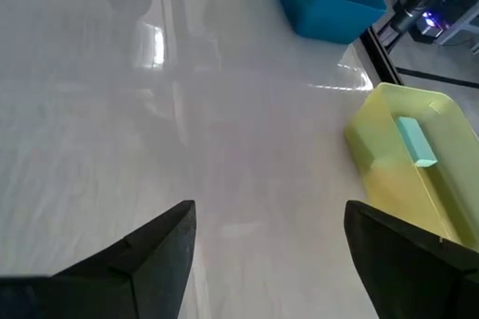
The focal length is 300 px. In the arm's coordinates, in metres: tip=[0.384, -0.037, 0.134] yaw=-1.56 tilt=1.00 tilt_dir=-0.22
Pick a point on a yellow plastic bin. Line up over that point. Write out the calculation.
Yellow plastic bin: pixel (452, 197)
Spot straight below the gripper: (187, 291)
Gap right in the picture ≈ 0.299 m
Gap up in the picture ≈ 0.122 m
Picture right, in the arm's axes = (cos(yaw), sin(yaw)) = (cos(-1.56), sin(-1.56)) = (0.011, -1.000)
Picture up, in the arm's axes = (-sin(yaw), cos(yaw)) = (1.000, 0.011)
Move = gap right × picture right + gap up × picture up = 0.299 × (0.011, -1.000) + 0.122 × (1.000, 0.011) = (0.125, -0.298) m
Goal = tip + move = (0.384, -0.037) + (0.125, -0.298) = (0.509, -0.335) m
Length of the move = √(0.125² + (-0.298)²) = 0.323 m
Lined up before the move (within 0.02 m)? 0.323 ≥ 0.02, so no
